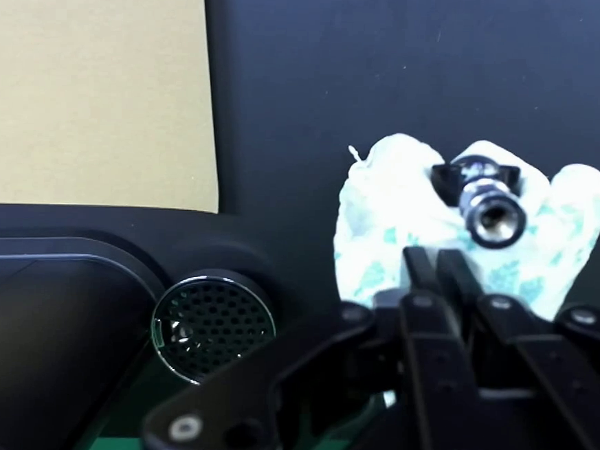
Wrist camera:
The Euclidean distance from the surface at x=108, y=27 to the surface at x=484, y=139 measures 260 mm.
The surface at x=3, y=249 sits 391 mm from the camera.
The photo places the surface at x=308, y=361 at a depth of 103 mm.
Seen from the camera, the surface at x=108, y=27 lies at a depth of 339 mm.
